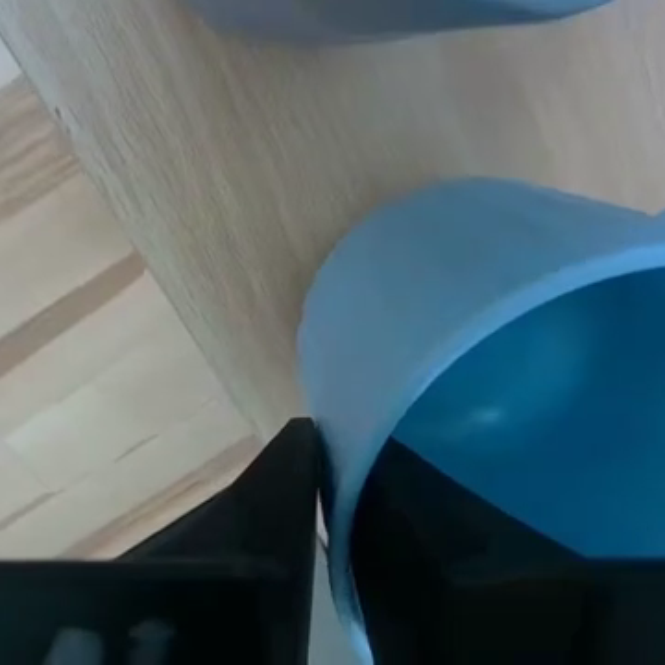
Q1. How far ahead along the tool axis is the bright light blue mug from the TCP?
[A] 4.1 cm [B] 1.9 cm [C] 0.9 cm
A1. [A] 4.1 cm

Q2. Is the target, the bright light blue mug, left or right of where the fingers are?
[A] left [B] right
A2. [B] right

